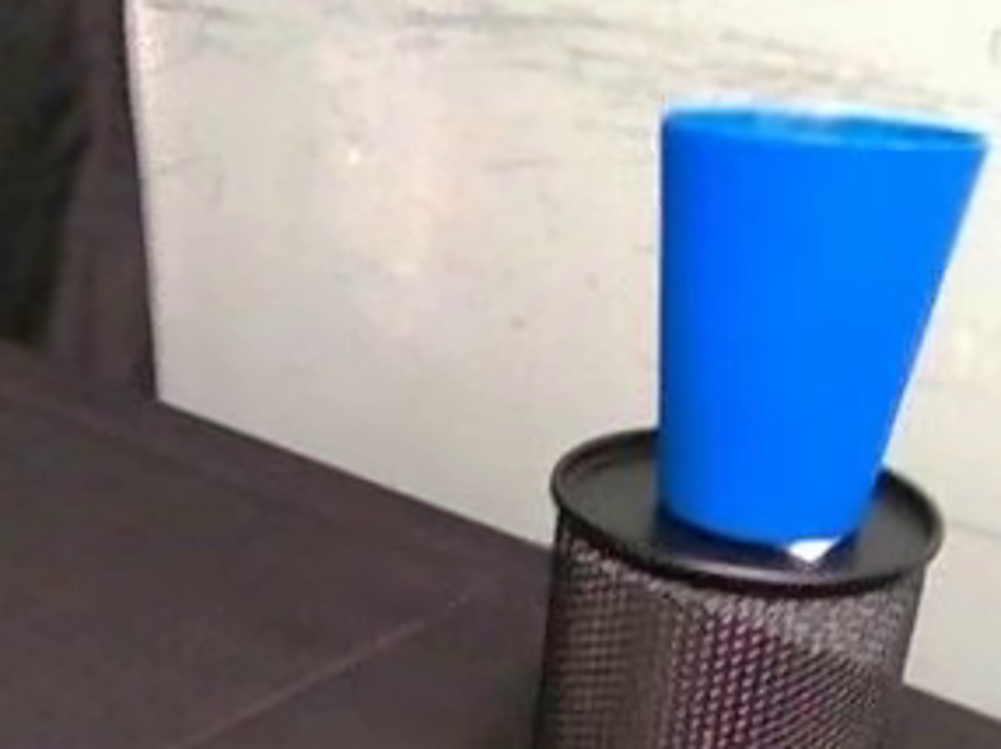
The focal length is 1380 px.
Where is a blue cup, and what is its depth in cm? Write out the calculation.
Pixel: (806, 225)
Opposite edges: (664, 327), (923, 330)
Size in pixels = sqrt((923 - 664)^2 + (330 - 327)^2) = 259 px
Physical size ≈ 5.0 cm
Depth = focal length * physical size / size in pixels = 1380 * 5.0 / 259 = 26.6 cm
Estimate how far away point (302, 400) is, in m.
1.01
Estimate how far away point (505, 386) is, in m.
0.87
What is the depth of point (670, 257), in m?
0.28
